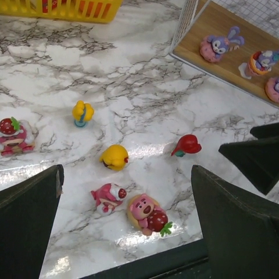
How far are the gripper fingertips from the pink figures located at (x=107, y=199)?
18.0 centimeters
Checking alignment with the strawberry located at (x=149, y=213): does the arm go left or right?
Right
Test item: indicate whether the yellow duck located at (x=114, y=157) is located left or right of the gripper.
Left
